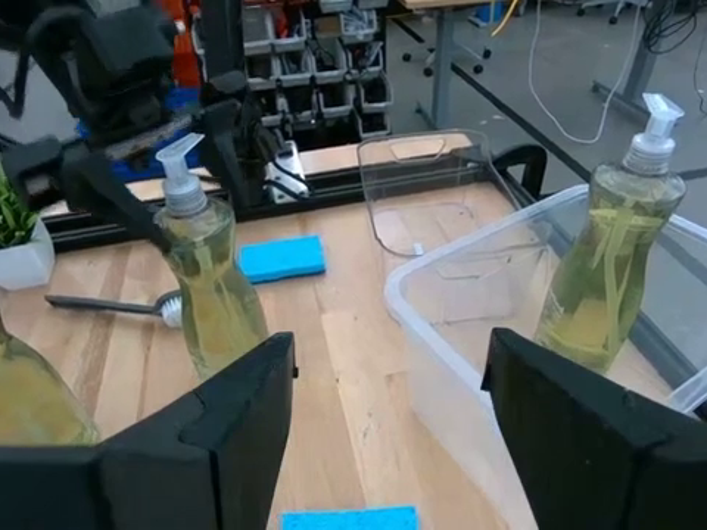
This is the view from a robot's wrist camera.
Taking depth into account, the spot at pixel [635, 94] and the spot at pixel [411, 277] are 3105mm apart.
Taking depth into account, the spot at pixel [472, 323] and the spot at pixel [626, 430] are 434mm apart.
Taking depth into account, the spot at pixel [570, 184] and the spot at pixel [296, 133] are 1357mm apart.
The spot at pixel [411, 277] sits 375mm from the camera.
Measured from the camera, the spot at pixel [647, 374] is 455mm away.
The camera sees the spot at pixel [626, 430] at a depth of 62mm.
